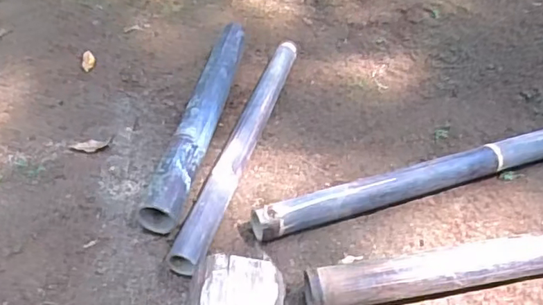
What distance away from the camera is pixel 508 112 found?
4.185 feet

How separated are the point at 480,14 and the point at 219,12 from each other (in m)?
0.727

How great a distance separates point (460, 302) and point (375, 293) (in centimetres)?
16.8

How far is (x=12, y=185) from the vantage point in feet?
3.281

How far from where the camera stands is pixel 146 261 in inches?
35.88

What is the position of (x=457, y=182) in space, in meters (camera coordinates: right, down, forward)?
(0.355, 0.058, 1.045)

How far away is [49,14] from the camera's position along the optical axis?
4.569 feet

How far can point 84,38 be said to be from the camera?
133.2cm

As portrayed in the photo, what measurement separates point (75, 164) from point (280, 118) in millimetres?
433

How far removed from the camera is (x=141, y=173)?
1046 mm

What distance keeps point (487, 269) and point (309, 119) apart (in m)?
0.491

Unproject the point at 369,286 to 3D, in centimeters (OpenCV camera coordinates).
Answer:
(14.9, 20.4, 83.3)

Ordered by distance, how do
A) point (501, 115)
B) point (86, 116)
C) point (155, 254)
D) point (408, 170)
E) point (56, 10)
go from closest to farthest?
point (155, 254), point (408, 170), point (86, 116), point (501, 115), point (56, 10)

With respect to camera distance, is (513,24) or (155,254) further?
(513,24)

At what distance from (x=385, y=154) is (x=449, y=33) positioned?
0.506 metres

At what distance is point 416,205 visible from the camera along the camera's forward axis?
104.2 centimetres

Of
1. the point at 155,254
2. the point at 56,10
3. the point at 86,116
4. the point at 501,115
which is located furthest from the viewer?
the point at 56,10

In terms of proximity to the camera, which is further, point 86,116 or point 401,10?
point 401,10

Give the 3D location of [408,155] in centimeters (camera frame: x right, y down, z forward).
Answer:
(28.4, 0.6, 113.4)

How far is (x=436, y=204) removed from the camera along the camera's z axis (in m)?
1.047

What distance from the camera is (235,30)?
1.267 meters

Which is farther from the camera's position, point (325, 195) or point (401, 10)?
point (401, 10)

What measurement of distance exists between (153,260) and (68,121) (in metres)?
0.396
